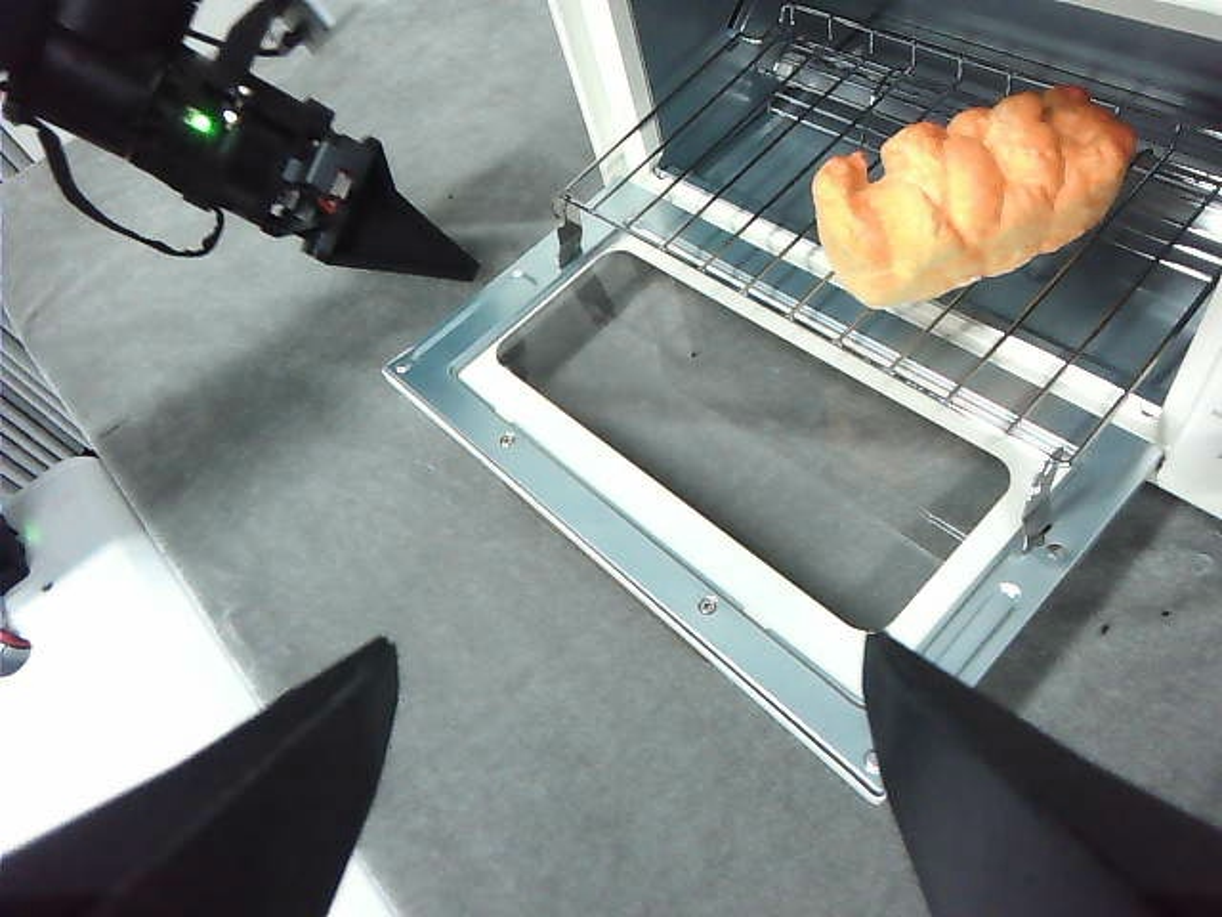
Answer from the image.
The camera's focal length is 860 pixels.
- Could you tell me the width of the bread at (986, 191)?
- 5.8 cm.
